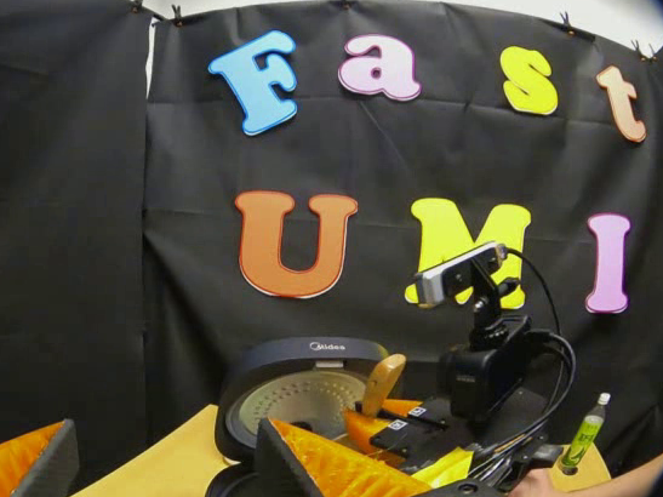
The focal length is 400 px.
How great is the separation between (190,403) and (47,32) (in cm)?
121.9

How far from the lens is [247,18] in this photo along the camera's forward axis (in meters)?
0.975

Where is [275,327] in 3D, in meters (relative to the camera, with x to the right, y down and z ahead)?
(-0.136, 0.230, 0.968)

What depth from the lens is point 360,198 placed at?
3.191 ft

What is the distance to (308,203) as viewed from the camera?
97.7cm

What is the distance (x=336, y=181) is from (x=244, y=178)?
0.242 metres

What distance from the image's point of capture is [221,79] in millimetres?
988

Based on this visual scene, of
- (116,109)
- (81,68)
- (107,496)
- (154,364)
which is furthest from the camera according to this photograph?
(154,364)

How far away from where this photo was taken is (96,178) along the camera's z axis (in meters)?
0.813

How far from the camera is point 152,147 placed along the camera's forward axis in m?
0.985

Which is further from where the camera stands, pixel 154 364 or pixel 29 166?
pixel 154 364

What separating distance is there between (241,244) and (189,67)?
2.067 feet

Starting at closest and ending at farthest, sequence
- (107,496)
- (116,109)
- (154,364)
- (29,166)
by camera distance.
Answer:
(107,496) < (29,166) < (116,109) < (154,364)

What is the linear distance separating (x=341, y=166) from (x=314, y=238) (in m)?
0.217

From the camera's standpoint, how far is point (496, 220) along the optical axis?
0.946 meters

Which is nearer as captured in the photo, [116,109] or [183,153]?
[116,109]

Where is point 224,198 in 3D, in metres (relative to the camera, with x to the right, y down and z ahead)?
(-0.277, -0.153, 0.988)

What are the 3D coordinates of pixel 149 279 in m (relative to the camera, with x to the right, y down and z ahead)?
(-0.498, 0.099, 0.980)

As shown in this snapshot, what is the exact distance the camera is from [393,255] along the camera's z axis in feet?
3.165

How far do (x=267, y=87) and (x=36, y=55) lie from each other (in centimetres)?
61.1

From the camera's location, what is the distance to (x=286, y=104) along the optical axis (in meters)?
0.980

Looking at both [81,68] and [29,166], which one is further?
[81,68]

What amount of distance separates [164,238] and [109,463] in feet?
2.615
